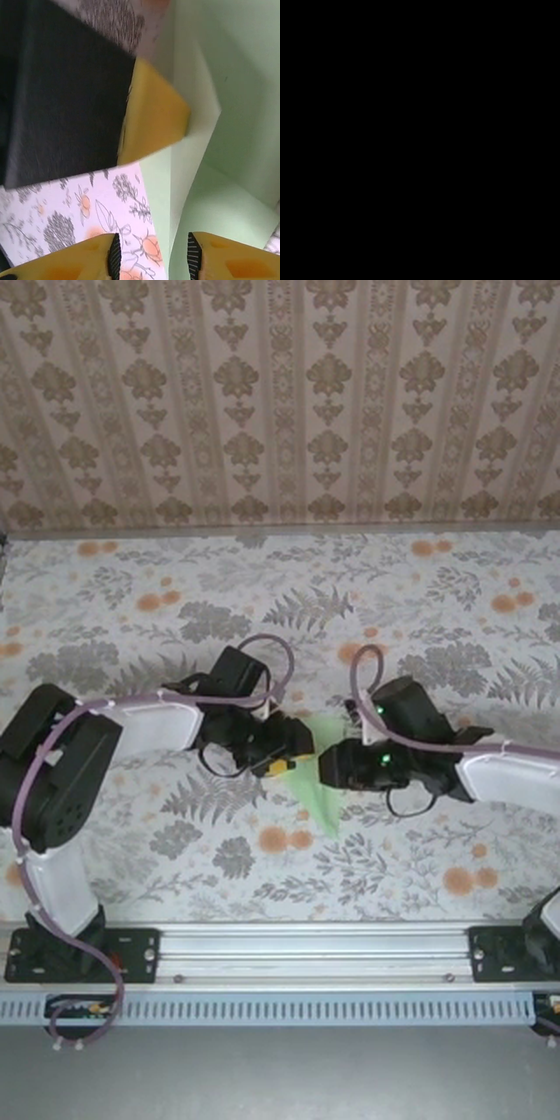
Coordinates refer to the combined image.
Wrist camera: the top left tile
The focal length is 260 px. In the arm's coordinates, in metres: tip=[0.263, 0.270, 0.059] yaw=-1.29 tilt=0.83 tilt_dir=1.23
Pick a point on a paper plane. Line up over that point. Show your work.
Paper plane: pixel (248, 68)
Spot straight below the gripper: (216, 217)
Error right in the picture ≈ 0.018 m
Error up in the picture ≈ 0.071 m
Picture right, in the arm's axes = (cos(yaw), sin(yaw)) = (cos(-1.29), sin(-1.29)) = (0.277, -0.961)
Picture up, in the arm's axes = (-sin(yaw), cos(yaw)) = (0.961, 0.277)
Move = error right × picture right + error up × picture up = 0.018 × (0.277, -0.961) + 0.071 × (0.961, 0.277) = (0.073, 0.002) m
New position = tip + move = (0.263, 0.270) + (0.073, 0.002) = (0.336, 0.272) m
Length of the move = √(0.073² + 0.002²) = 0.073 m
Lined up to begin with (within 0.02 m)? 0.073 ≥ 0.02, so no
